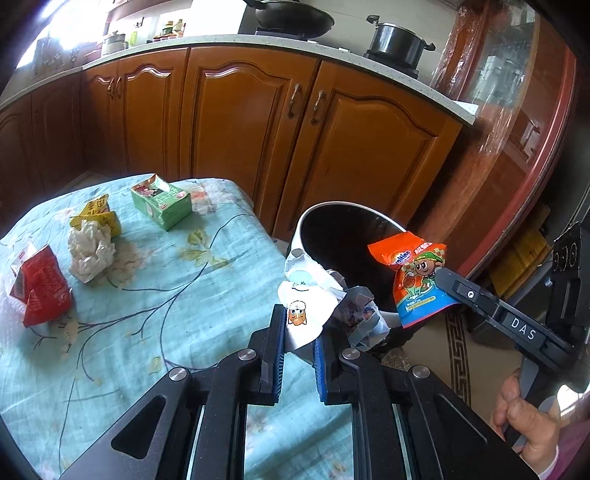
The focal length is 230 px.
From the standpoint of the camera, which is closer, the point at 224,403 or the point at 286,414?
the point at 224,403

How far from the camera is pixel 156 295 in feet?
0.629

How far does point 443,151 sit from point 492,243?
0.325m

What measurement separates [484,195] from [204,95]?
930 millimetres

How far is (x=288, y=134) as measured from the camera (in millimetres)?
651

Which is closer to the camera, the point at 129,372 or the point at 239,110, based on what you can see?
the point at 129,372

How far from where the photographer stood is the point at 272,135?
2.170ft

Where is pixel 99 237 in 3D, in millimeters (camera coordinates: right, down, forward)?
(-204, -17, 173)

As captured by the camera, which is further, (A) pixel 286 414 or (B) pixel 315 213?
(B) pixel 315 213

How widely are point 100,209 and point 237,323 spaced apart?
0.683ft

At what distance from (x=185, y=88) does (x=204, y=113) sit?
0.438ft

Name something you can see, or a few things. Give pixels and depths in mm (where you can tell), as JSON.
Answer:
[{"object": "crumpled white wrapper", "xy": [313, 299], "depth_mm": 107}, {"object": "yellow packet", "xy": [98, 212]}, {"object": "trash bin", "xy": [313, 214], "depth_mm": 320}, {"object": "green carton", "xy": [162, 203], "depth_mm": 242}, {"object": "blue floral tablecloth", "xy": [166, 295], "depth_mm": 195}, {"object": "red packet", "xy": [41, 292]}]

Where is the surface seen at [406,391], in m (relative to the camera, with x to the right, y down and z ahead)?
(0.035, 0.045, 0.060)

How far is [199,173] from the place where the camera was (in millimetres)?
807

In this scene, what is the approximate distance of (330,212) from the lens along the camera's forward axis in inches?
13.66

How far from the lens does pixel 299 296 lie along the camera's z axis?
110mm

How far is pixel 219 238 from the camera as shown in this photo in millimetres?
265

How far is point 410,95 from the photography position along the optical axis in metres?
0.482
